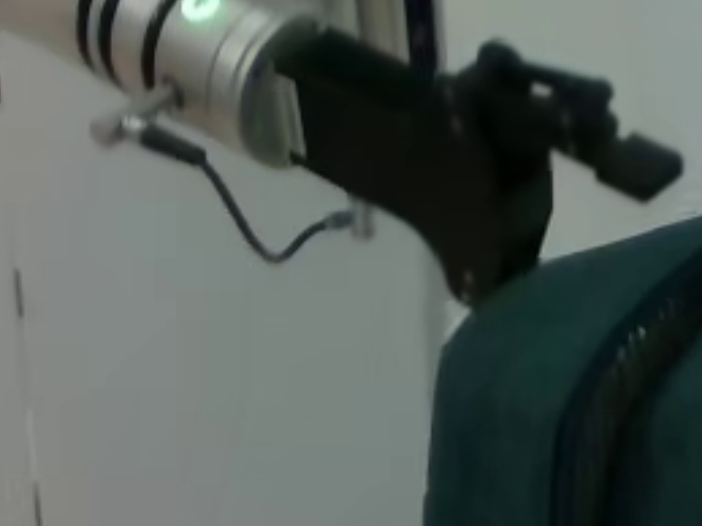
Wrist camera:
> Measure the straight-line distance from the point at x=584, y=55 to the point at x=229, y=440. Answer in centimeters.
Around 49.1 centimeters.
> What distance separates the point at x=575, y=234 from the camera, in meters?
Around 1.127 meters.
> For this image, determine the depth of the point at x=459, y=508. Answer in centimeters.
Around 39.2 centimeters.
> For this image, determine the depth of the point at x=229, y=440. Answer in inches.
Around 54.6 inches.
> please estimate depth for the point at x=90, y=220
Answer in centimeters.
Around 136.0 centimeters.
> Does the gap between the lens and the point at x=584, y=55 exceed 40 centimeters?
Yep.
